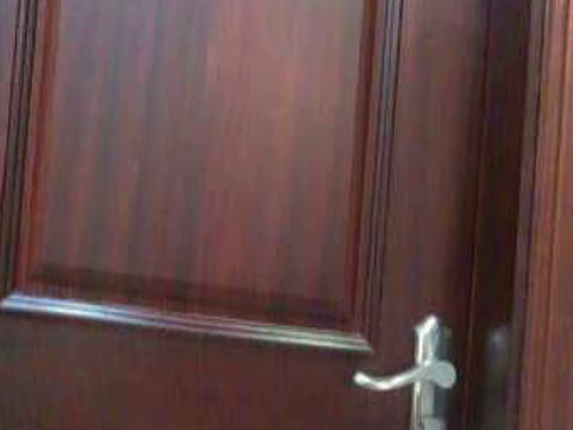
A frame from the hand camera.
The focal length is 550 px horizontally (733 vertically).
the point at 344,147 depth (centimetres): 66.9
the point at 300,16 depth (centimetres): 67.7
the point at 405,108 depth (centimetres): 68.1
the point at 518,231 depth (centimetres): 58.8
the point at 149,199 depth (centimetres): 63.7
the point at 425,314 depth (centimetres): 66.3
